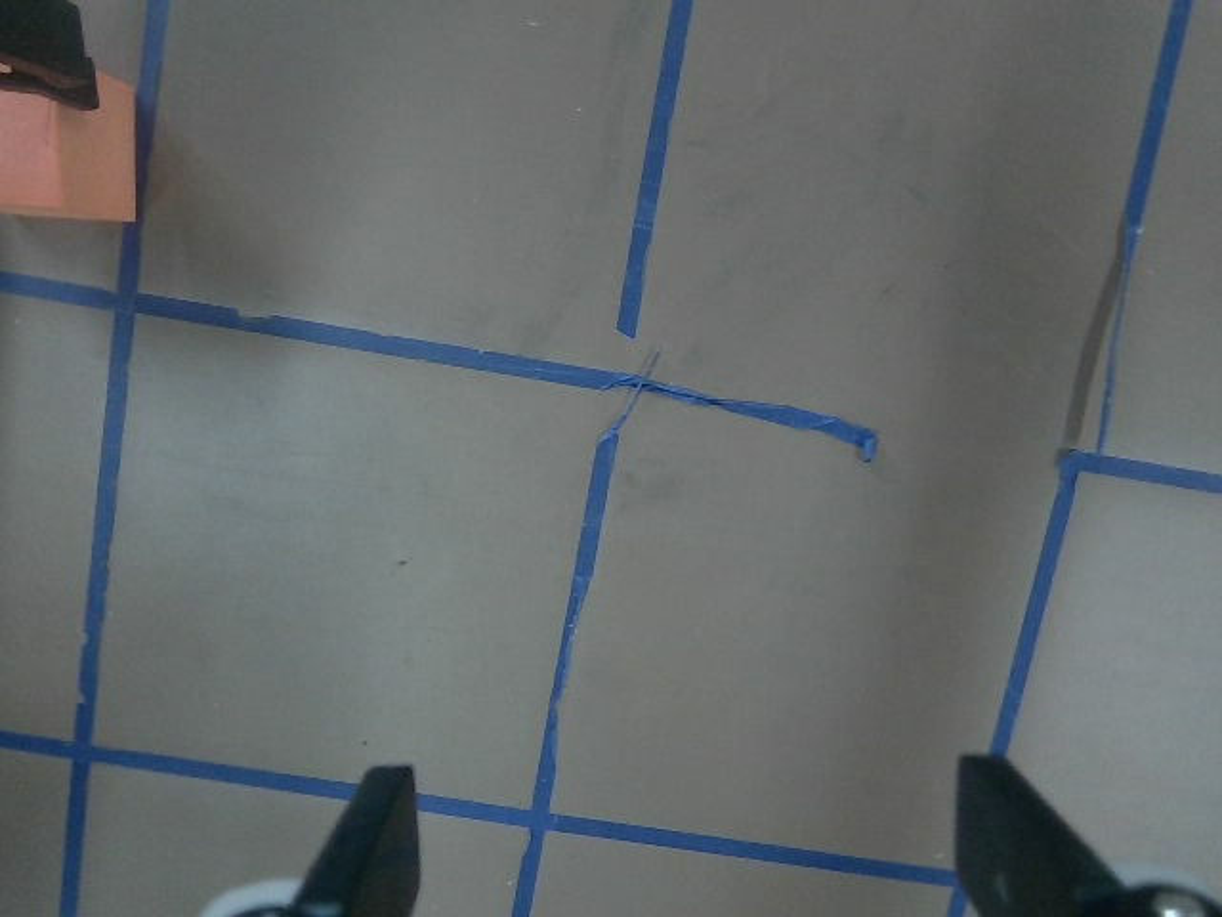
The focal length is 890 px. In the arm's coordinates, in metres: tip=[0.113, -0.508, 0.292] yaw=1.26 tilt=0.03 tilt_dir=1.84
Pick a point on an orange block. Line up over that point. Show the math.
Orange block: pixel (65, 157)
Going straight down, the gripper lands at: (628, 524)
Error right in the image ≈ -0.236 m
Error up in the image ≈ 0.171 m
Image right, in the arm's axes = (cos(yaw), sin(yaw)) = (cos(1.26), sin(1.26)) = (0.306, 0.952)
Image up, in the arm's axes = (-sin(yaw), cos(yaw)) = (-0.952, 0.306)
Move = error right * image right + error up * image up = -0.236 * (0.306, 0.952) + 0.171 * (-0.952, 0.306) = (-0.235, -0.172) m
Goal = tip + move = (0.113, -0.508) + (-0.235, -0.172) = (-0.122, -0.680) m
Length of the move = sqrt((-0.235)^2 + (-0.172)^2) = 0.291 m
Lined up to begin with (within 0.02 m)? 0.291 >= 0.02, so no
